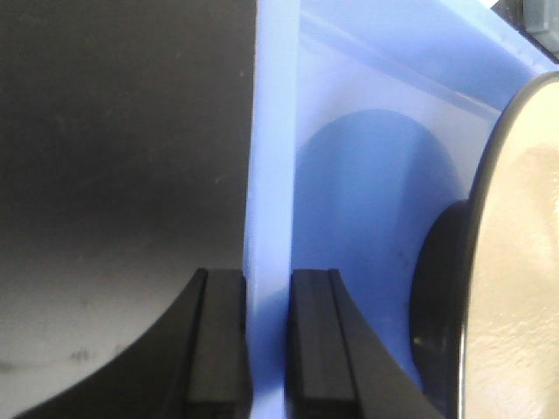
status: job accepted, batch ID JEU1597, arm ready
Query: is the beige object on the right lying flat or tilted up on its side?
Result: It's tilted up on its side.
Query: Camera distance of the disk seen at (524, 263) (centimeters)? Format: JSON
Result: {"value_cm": 20.6}
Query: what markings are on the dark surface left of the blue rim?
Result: rows of small light specks
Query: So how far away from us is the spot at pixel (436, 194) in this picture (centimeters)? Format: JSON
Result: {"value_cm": 22.1}
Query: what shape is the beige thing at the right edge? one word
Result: Round
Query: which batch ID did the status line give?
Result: batch ID JEU1597
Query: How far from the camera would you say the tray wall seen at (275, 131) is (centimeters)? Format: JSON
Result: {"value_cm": 11.0}
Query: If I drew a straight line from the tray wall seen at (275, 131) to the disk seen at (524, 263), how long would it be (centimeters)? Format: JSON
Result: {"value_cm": 16.1}
